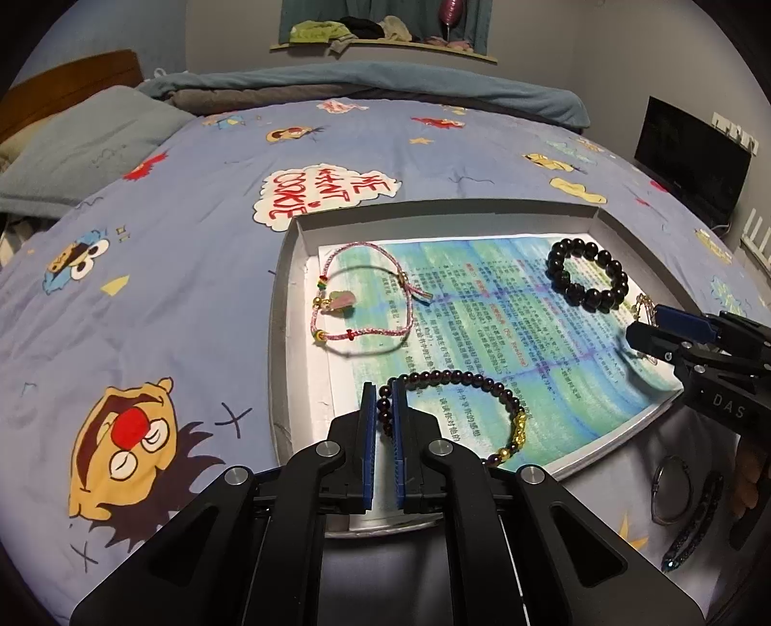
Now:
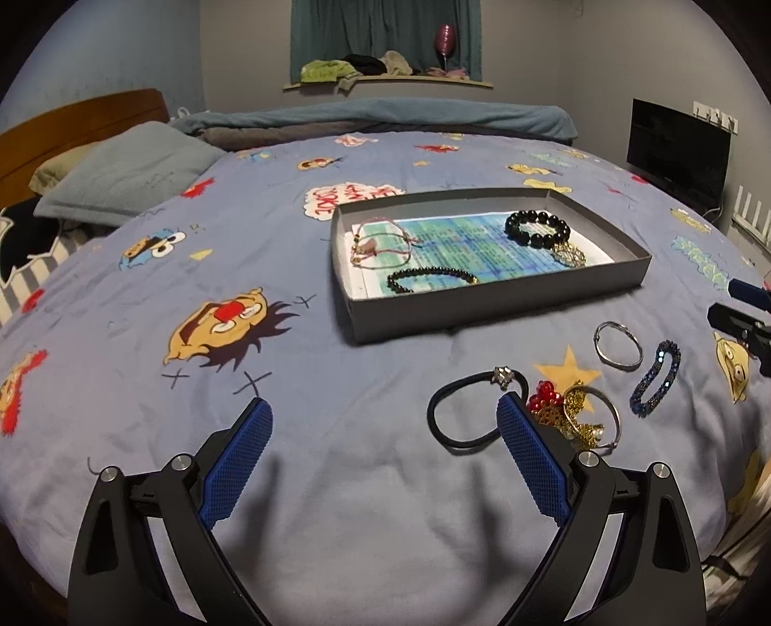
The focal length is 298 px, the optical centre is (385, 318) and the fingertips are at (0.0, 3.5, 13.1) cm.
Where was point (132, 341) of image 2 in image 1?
[36, 441]
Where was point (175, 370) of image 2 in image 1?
[81, 542]
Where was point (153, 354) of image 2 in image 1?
[58, 482]
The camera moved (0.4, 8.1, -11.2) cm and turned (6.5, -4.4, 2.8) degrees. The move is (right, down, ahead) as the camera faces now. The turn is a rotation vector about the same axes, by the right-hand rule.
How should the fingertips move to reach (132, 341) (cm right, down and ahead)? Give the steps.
Match in image 1: (36, 441)
Lens distortion: too large to triangulate
Depth ≈ 19.0 cm
Right of the camera ≈ -22.2 cm
Down from the camera ≈ 2.0 cm
Offset = (right, down, depth) − fingertips = (-22.2, 2.0, 19.0) − (0.0, 3.5, 13.1) = (-22.2, -1.5, 5.9) cm
If I closed now, would that point be between the fingertips? no
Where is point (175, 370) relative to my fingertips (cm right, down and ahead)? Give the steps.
Match in image 1: (81, 542)
Lens distortion: too large to triangulate
Depth ≈ 15.7 cm
Right of the camera ≈ -13.7 cm
Down from the camera ≈ 3.4 cm
Offset = (right, down, depth) − fingertips = (-13.7, 3.4, 15.7) − (0.0, 3.5, 13.1) = (-13.7, -0.1, 2.6) cm
If I closed now, would that point be between the fingertips? no
